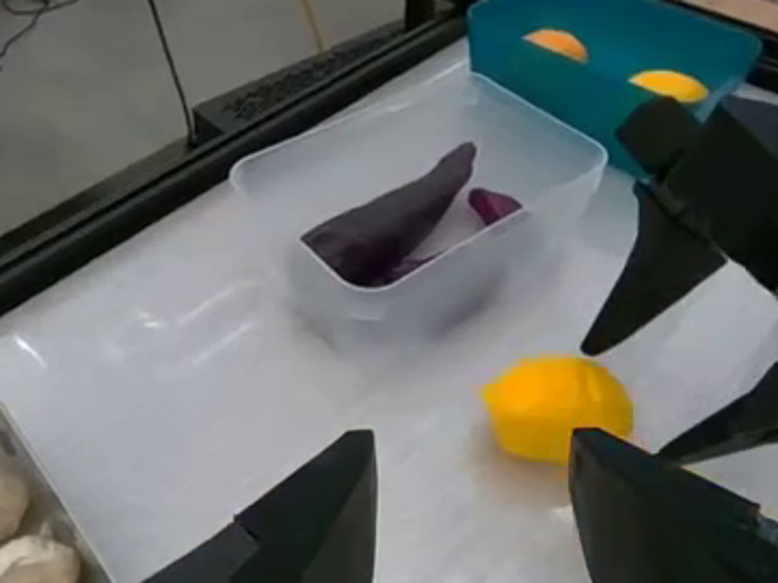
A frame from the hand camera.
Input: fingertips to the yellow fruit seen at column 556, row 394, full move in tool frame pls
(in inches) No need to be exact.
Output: Go 2 in to the right, 3 in down and 8 in forward.
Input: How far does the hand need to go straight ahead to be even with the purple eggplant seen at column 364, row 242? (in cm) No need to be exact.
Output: Roughly 28 cm.
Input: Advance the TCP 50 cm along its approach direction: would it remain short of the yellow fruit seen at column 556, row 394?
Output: no
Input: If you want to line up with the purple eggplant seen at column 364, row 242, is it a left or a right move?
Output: The purple eggplant seen at column 364, row 242? left.
